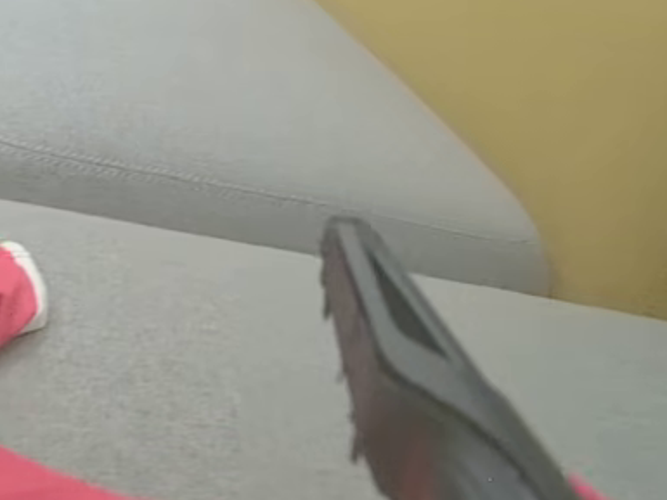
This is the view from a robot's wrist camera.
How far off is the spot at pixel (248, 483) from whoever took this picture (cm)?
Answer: about 30.5 cm
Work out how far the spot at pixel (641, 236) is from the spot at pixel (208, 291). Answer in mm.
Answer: about 476 mm
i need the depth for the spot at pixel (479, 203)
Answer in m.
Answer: about 0.778 m
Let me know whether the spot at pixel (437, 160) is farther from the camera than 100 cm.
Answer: no
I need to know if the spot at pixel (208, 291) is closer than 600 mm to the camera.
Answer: yes
